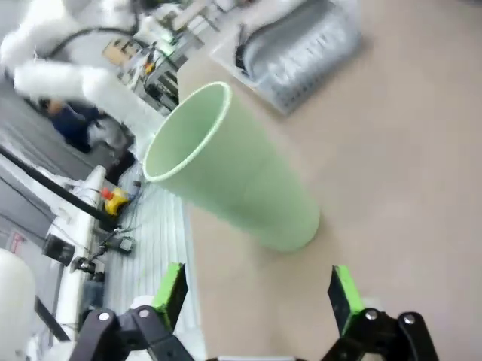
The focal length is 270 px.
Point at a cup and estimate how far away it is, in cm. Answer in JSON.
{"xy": [234, 181], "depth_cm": 17.8}
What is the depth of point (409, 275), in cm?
18.2
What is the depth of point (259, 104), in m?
0.456
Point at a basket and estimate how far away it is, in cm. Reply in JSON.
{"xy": [316, 75], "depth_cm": 36.5}
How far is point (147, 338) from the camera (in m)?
0.080
